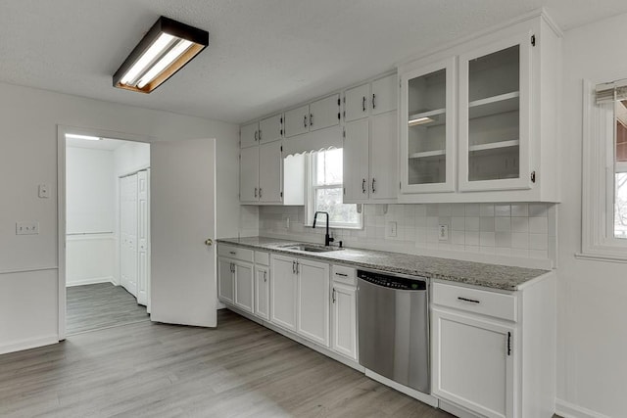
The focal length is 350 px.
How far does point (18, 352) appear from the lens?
10.4 feet

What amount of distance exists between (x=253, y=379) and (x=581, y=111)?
2899 mm

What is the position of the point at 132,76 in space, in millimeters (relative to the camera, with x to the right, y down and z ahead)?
(-1476, -1080, 2873)

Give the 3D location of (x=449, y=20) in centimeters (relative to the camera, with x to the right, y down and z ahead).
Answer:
(82, -114, 211)

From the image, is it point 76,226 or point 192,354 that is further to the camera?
point 76,226

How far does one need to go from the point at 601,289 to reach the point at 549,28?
1.59 m

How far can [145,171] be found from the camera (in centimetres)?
457

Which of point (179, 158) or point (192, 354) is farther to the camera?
point (179, 158)

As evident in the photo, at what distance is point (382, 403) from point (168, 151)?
3261mm

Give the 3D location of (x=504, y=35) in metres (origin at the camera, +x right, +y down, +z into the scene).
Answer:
(1.17, -1.06, 2.15)

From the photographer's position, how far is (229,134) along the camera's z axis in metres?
4.67

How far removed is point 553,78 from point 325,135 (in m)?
1.86

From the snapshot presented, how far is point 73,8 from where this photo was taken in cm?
199

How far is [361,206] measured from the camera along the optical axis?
11.2ft

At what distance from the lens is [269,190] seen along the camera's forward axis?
4191 mm

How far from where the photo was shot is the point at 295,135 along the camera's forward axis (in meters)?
3.83

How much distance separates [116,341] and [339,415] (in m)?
2.43

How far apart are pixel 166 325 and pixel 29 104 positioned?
2577 mm

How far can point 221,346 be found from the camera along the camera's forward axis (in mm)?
3340

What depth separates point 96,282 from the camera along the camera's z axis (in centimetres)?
605

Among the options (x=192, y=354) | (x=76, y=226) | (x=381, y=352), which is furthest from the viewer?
(x=76, y=226)

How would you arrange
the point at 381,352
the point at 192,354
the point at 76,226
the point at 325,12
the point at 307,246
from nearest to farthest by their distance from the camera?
the point at 325,12 < the point at 381,352 < the point at 192,354 < the point at 307,246 < the point at 76,226

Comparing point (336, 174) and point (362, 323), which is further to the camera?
point (336, 174)
